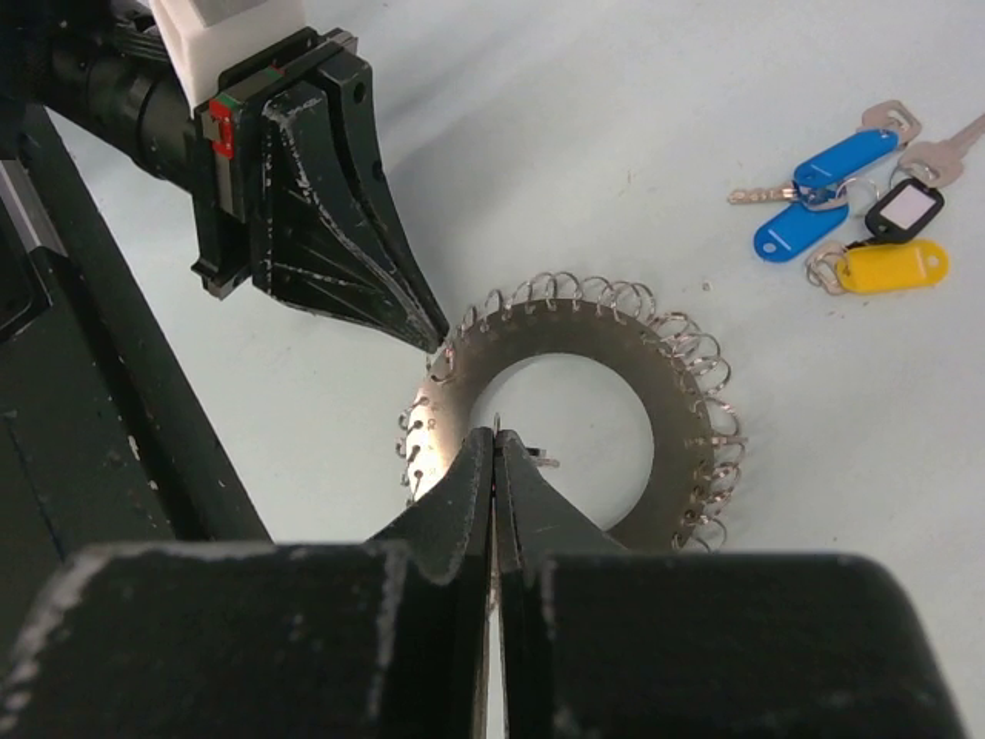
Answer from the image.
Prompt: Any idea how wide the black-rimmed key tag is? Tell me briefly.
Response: 0.022 meters or so.

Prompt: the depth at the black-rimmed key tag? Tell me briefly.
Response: Maybe 0.268 meters.

